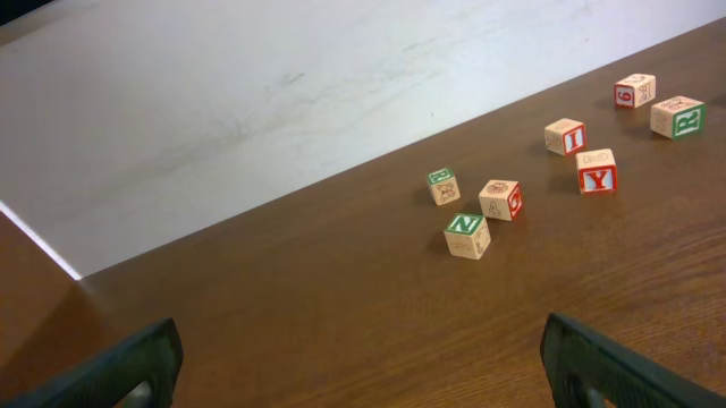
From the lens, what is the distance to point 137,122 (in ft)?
1.84

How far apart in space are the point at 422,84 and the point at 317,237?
11.63 inches

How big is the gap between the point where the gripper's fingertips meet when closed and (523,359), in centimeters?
20.1

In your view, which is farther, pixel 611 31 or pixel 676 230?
pixel 611 31

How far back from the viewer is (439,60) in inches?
22.30

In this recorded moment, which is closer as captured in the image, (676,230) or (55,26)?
(676,230)

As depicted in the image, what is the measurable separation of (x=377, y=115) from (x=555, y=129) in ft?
0.89

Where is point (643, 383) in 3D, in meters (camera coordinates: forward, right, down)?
(0.062, 0.047, 0.030)

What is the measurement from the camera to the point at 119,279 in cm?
60.7

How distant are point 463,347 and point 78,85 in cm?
62.0

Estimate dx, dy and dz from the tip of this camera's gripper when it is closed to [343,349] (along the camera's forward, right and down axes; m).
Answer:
(0.219, -0.017, 0.090)

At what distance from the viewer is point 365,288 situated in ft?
1.21

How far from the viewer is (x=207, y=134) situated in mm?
581

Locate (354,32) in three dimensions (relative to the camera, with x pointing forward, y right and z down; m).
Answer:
(0.535, -0.014, -0.251)

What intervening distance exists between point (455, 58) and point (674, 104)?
0.949 ft

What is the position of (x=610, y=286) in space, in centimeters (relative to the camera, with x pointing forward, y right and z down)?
(26.9, 18.2, 6.0)

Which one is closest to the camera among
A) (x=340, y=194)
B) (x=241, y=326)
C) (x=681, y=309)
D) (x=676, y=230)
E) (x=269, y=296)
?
(x=681, y=309)

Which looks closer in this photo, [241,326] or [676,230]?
[676,230]

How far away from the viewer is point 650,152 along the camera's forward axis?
14.88 inches

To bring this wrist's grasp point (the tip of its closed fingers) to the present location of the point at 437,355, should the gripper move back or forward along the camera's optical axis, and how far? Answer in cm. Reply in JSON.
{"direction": "forward", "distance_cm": 18.0}

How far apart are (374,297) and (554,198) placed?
0.681 ft

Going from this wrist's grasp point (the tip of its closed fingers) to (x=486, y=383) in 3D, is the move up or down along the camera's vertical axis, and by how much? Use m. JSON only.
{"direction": "down", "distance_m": 0.086}

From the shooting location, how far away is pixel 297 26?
1.717 ft

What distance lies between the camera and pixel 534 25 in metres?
0.56

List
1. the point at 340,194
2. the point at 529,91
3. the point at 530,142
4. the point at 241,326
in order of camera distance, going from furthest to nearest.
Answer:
the point at 529,91
the point at 340,194
the point at 530,142
the point at 241,326

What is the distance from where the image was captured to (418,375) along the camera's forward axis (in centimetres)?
26.8

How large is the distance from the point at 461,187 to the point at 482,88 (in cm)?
22.8
